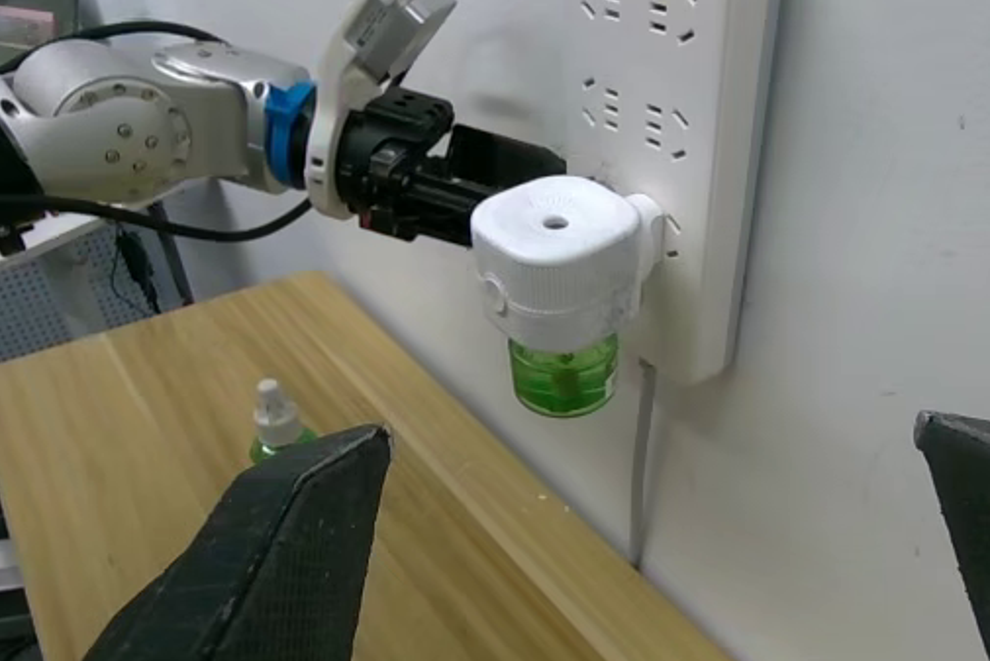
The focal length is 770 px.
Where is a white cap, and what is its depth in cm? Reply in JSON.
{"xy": [567, 248], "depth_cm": 26.0}
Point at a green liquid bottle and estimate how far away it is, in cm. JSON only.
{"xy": [555, 385], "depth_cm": 30.3}
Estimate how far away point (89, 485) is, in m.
0.523
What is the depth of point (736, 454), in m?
0.368
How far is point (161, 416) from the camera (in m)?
0.583
